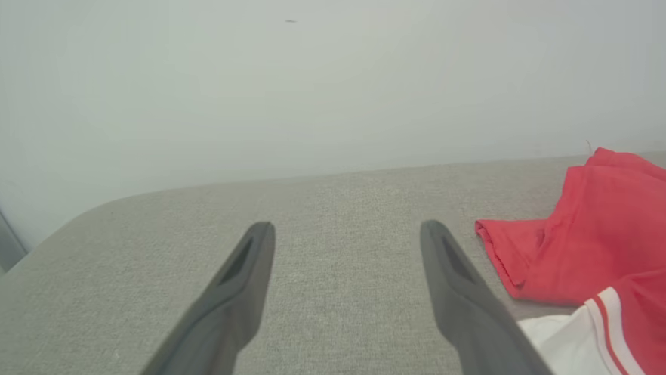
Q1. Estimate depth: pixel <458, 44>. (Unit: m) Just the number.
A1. 0.531

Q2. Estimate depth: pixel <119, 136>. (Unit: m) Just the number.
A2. 0.639

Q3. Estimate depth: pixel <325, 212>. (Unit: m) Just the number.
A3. 0.368

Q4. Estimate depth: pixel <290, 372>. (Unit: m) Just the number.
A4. 0.214

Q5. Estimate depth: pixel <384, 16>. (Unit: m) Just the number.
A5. 0.523

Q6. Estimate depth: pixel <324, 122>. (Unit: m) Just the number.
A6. 0.600

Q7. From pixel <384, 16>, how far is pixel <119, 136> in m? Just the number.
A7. 0.467

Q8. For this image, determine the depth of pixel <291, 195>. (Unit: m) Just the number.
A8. 0.416

